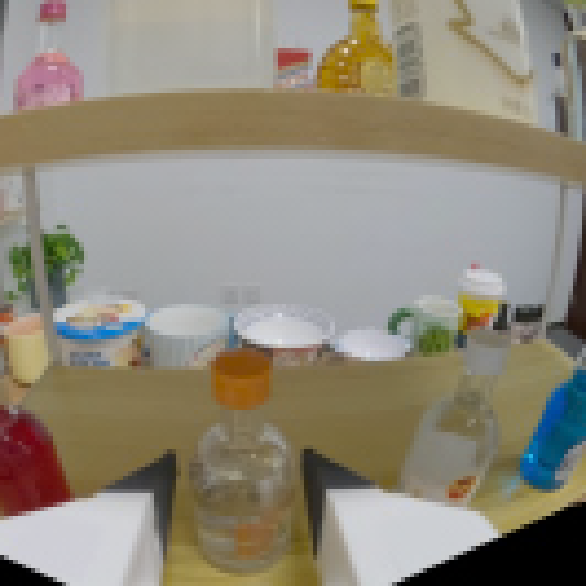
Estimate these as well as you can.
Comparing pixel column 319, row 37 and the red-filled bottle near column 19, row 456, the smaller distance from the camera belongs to the red-filled bottle near column 19, row 456.
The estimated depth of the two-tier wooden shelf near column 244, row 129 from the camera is 6.3 cm.
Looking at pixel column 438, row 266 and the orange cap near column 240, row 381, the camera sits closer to the orange cap near column 240, row 381.
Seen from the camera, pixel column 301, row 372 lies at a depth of 30.0 cm.
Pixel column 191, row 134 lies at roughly 6.2 cm from the camera.
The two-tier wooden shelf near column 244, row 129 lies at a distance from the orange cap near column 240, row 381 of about 7.0 cm.
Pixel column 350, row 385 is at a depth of 28.2 cm.
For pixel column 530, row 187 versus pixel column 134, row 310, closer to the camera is pixel column 134, row 310.
